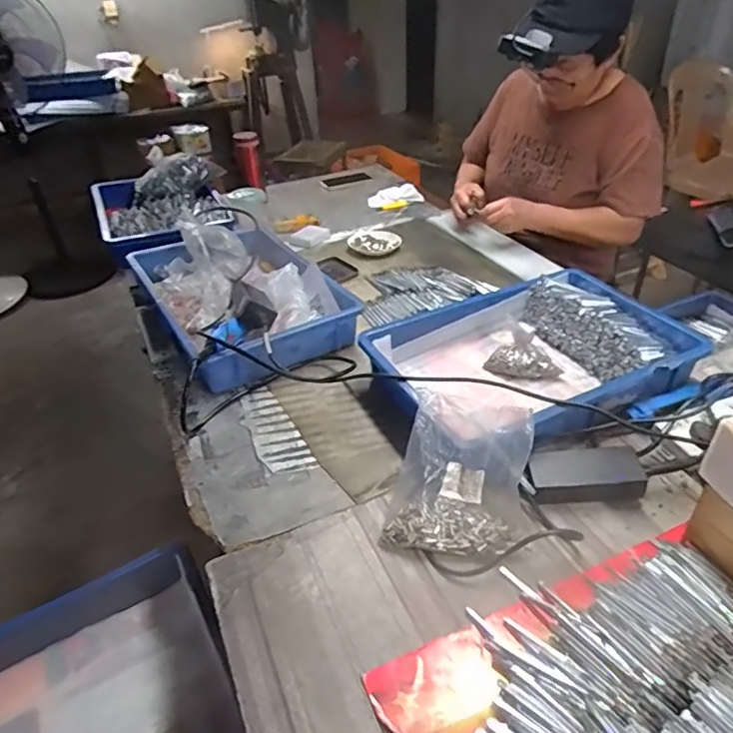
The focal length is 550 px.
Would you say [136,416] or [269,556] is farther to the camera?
[136,416]

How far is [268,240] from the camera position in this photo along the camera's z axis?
1.12 m

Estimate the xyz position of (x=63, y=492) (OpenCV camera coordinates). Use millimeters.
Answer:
(-785, 327, 1437)

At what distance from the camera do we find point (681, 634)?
1.627ft

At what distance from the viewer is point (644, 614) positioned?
511 millimetres

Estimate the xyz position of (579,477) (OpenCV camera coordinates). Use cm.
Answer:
(24.8, 12.9, 64.4)

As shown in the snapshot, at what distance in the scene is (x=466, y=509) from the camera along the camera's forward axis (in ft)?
2.04

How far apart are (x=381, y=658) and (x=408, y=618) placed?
0.162 ft

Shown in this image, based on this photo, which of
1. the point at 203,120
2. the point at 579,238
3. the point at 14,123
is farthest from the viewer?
the point at 203,120

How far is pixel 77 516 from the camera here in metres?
1.41

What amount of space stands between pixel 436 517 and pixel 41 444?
53.66 inches

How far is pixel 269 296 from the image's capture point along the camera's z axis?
94.2 centimetres

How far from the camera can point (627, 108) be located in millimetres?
1047

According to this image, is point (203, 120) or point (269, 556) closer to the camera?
point (269, 556)

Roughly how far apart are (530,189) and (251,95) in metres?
1.86

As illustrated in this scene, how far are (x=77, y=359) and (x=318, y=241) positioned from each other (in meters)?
1.07

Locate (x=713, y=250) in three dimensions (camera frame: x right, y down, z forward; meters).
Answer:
(0.855, -0.287, 1.366)

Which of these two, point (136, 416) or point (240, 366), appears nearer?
point (240, 366)

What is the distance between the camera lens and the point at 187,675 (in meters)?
0.66

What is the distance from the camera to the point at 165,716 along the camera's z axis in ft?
2.06

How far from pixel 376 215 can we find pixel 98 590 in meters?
1.00

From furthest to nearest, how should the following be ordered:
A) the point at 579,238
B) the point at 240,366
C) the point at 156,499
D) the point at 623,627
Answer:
the point at 156,499 > the point at 579,238 > the point at 240,366 > the point at 623,627

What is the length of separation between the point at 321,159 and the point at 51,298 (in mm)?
1204
